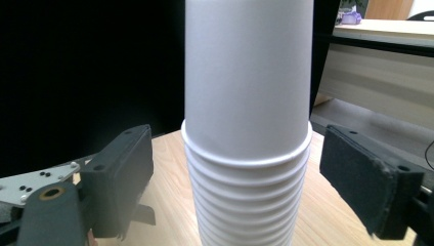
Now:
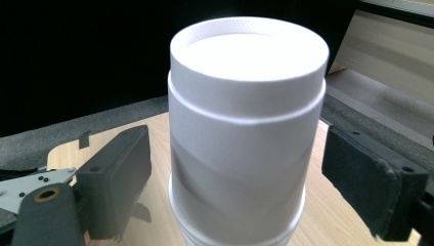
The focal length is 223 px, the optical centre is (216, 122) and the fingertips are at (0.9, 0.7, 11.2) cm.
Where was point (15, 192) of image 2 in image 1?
[16, 186]
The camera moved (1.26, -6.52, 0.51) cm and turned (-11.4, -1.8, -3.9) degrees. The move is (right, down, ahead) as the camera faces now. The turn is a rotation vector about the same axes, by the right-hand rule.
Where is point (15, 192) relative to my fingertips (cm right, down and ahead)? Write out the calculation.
Same point in image 1: (16, 186)
Lens distortion: small
Corrected for the turn = (16, 186) rotated by (11.4, 1.8, 3.9) degrees = (32, 126)
Shift in y = 126 - 192 = -66 px
Pixels from centre = 126 - 122 = 4 px
Depth = (focal length × move down - pixels from centre × move ahead) / shift = (223 × (-6.52) - 4 × 0.51) / (-66) = (-1453.96 - 2.04) / (-66) = -1456 / (-66) = 22.1 cm
Right of the camera ≈ -20.1 cm
Down from the camera ≈ 6.9 cm
Offset = (right, down, depth) - fingertips = (-20.1, 6.9, 22.1) - (0.9, 0.7, 11.2) = (-21.0, 6.2, 10.9) cm
Between the fingers? no
